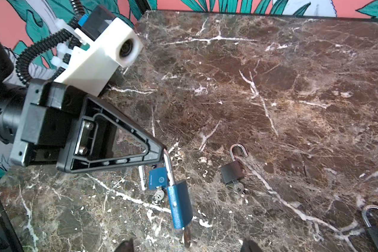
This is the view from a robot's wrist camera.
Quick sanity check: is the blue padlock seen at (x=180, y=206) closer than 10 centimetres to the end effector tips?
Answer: Yes
